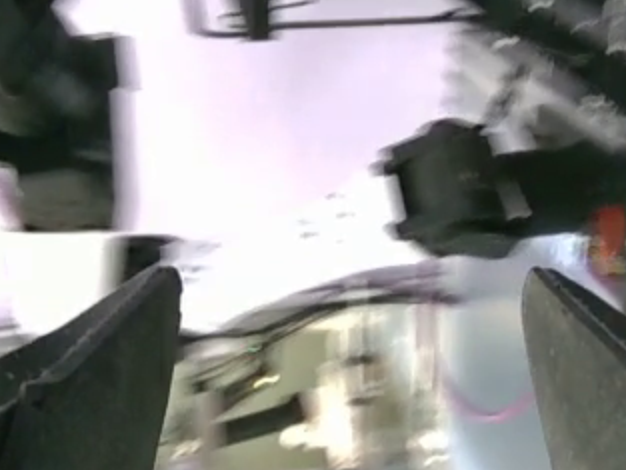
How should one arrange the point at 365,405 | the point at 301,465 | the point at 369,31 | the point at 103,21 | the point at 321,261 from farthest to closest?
the point at 301,465 > the point at 365,405 > the point at 369,31 > the point at 103,21 > the point at 321,261

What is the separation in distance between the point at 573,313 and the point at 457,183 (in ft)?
1.30

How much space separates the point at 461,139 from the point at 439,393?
54.9 cm

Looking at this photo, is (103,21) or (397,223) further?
(103,21)

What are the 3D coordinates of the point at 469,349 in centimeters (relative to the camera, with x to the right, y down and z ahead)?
(17.2, 12.5, 86.5)

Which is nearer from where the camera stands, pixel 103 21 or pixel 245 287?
pixel 245 287

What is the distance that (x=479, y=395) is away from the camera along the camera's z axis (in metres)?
0.85

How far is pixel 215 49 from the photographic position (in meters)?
0.78

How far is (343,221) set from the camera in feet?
1.79

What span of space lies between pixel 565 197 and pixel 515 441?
0.32 meters

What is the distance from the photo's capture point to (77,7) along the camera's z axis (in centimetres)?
73.6

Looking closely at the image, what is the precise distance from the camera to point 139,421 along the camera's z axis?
121 mm

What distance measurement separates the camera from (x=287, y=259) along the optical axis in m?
0.56

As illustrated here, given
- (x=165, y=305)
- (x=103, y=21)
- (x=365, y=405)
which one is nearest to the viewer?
(x=165, y=305)

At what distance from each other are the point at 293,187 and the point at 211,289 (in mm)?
316

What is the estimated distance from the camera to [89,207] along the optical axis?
391 mm

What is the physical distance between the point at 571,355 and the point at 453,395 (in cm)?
85.5

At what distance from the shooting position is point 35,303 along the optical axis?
1.728ft

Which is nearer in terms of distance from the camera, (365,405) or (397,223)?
(397,223)

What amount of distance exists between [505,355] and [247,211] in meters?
0.32

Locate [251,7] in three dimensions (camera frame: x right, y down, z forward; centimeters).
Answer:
(-3.4, -12.6, 42.8)

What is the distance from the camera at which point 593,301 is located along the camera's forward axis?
0.380 feet

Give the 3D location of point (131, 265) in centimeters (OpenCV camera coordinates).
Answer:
(-13.3, 2.1, 58.8)
